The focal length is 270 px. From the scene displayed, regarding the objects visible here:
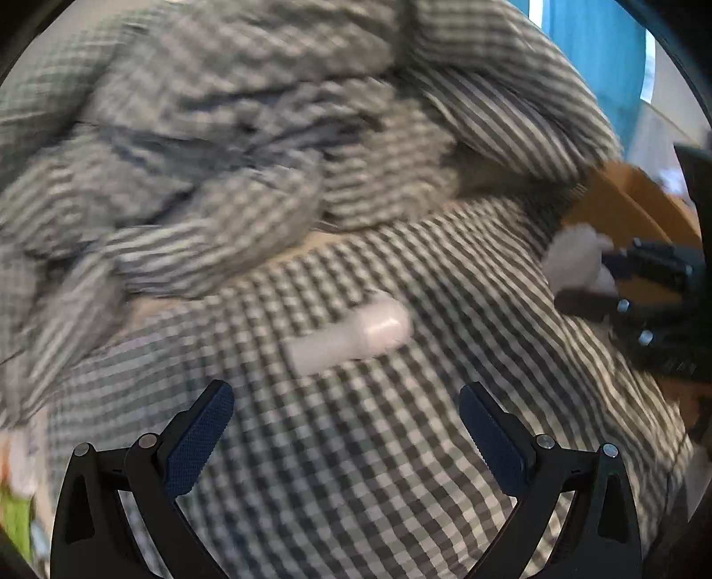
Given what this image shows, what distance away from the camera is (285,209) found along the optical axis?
0.260 m

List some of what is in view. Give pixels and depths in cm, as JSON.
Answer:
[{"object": "checked bed sheet", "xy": [356, 468], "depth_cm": 17.0}, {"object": "white bottle", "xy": [349, 334], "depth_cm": 20.7}]

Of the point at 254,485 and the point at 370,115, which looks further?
the point at 370,115

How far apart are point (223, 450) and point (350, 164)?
306mm

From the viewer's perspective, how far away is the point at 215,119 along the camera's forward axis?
0.552ft

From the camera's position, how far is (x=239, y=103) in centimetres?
17.1

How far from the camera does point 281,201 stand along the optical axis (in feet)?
0.843

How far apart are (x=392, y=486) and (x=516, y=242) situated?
0.319 metres

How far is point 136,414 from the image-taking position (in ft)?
0.627

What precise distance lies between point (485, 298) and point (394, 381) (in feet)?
0.438

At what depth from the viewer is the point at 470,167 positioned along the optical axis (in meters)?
0.326

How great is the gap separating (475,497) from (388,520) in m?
0.065

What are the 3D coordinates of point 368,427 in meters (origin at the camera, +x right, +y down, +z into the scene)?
(0.017, 0.093, 0.193)

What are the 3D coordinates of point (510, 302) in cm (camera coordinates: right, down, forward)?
(17.4, -0.2, 25.4)

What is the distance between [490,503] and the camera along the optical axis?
14.2cm

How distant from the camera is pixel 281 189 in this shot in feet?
0.833

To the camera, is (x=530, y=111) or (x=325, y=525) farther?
(x=530, y=111)

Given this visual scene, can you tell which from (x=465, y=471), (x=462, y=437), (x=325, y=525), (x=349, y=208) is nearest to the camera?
(x=325, y=525)
